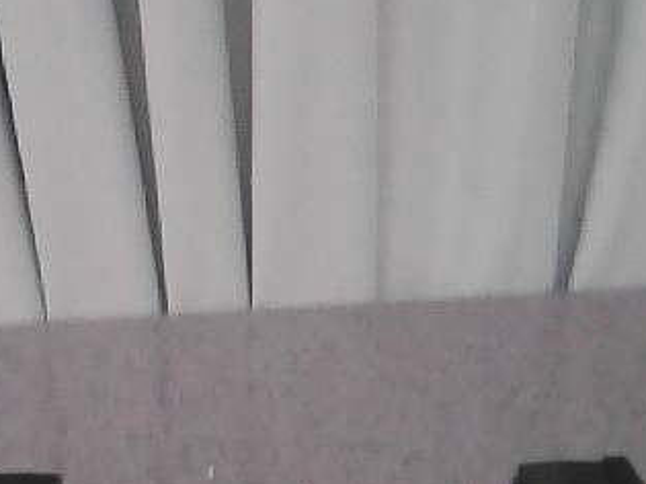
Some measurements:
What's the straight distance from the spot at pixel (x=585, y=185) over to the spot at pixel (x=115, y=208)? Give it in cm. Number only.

33.1

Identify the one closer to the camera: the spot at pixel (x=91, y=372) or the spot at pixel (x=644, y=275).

spot at pixel (x=91, y=372)

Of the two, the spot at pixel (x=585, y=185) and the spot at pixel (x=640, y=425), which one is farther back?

spot at pixel (x=585, y=185)

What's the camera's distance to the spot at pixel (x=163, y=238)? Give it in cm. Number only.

68.7

